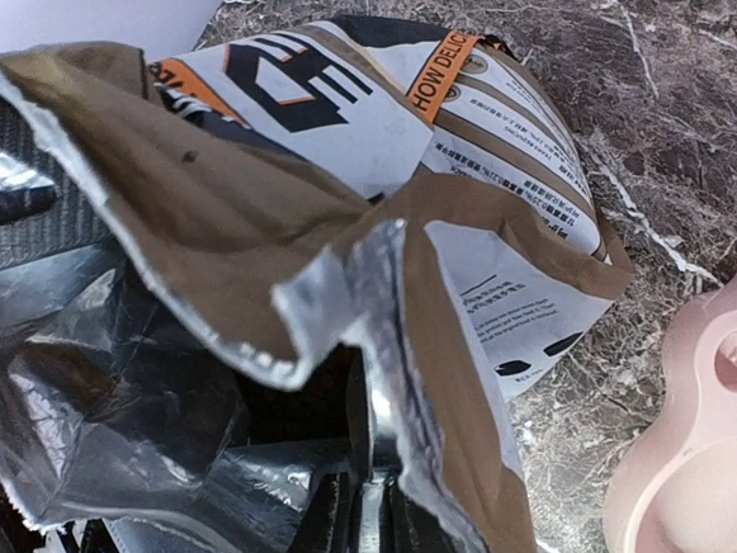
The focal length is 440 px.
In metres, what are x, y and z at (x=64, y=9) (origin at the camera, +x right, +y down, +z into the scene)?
(-0.412, -0.358, 0.409)

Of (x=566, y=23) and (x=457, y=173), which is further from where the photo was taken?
(x=566, y=23)

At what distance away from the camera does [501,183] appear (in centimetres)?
14.5

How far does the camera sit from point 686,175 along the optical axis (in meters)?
0.235

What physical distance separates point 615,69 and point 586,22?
0.050 meters

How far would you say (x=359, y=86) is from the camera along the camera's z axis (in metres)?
0.127

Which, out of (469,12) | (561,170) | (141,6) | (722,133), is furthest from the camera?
(141,6)

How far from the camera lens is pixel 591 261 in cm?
12.8

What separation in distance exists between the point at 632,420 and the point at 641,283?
0.302 feet

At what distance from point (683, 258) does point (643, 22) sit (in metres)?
0.185

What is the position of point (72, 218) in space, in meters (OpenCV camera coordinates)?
(-0.056, -0.011, 0.069)

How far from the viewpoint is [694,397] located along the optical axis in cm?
18.7

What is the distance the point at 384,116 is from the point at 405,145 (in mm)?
11

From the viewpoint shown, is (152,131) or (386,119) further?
(386,119)

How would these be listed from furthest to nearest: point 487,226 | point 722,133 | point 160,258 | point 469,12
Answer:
point 469,12
point 722,133
point 487,226
point 160,258

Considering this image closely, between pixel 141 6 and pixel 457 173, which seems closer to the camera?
pixel 457 173

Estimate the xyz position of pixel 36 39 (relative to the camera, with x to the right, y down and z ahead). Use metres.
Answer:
(-0.449, -0.317, 0.406)

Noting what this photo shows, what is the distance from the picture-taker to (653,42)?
246mm

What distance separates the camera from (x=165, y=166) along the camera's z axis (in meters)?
0.055

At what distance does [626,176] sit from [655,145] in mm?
33

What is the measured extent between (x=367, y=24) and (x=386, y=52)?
0.020m

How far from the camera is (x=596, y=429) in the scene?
255 mm

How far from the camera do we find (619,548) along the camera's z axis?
196 millimetres
